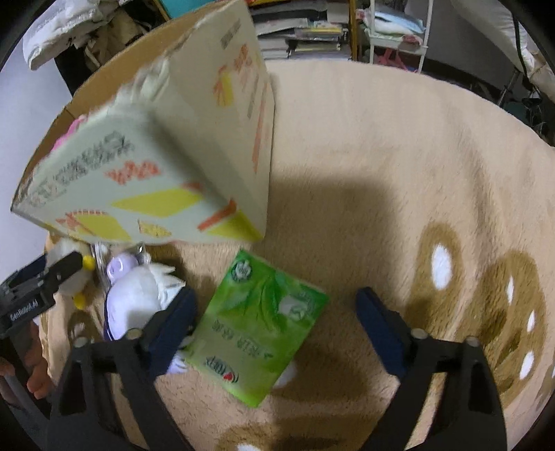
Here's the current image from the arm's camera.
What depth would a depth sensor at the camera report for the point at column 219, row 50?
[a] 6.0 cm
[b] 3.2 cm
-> a
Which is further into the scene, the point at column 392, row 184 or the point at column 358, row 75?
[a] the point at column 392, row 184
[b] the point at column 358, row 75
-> b
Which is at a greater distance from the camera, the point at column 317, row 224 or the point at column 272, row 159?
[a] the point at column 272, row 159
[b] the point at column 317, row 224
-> a
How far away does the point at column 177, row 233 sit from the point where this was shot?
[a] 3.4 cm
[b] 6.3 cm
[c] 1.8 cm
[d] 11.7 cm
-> d
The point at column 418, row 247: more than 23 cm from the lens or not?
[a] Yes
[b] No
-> b
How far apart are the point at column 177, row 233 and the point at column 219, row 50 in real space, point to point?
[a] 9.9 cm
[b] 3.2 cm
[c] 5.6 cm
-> a
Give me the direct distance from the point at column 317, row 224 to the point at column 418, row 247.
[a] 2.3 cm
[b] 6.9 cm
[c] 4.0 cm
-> b
